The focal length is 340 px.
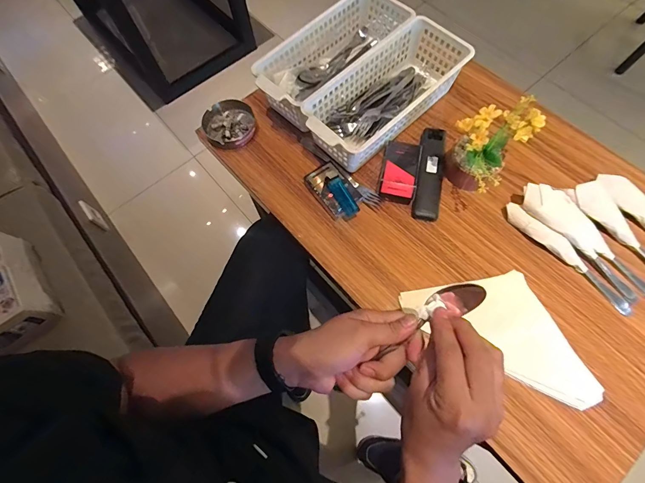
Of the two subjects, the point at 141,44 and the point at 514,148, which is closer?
the point at 514,148

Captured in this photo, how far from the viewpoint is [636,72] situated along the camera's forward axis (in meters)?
1.206

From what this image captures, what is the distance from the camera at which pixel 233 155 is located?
59.5cm

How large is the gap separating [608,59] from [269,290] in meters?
1.500

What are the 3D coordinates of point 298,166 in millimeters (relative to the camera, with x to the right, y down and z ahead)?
(-42, -132, 587)

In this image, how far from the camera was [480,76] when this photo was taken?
634mm

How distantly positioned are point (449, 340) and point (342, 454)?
27.62 inches

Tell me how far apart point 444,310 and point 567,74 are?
1.394 m

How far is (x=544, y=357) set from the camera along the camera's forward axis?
0.442 m

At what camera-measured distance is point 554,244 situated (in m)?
0.497

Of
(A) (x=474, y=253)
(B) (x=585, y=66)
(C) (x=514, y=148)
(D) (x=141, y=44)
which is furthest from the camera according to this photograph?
(B) (x=585, y=66)

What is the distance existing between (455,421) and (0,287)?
0.726 metres

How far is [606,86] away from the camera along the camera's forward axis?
1.213 m

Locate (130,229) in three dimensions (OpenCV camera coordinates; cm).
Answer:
(-65.4, -4.0, 114.5)

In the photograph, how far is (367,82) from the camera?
0.595 meters

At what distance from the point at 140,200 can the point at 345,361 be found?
3.484 feet

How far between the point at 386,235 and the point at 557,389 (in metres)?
0.301

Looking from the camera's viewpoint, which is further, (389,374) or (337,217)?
(337,217)

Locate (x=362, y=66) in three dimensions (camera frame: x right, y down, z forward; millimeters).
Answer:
(66, -290, 555)

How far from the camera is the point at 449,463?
294mm

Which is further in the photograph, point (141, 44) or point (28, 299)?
point (141, 44)

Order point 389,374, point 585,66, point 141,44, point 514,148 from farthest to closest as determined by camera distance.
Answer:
point 585,66
point 141,44
point 514,148
point 389,374

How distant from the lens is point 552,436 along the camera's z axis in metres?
0.423
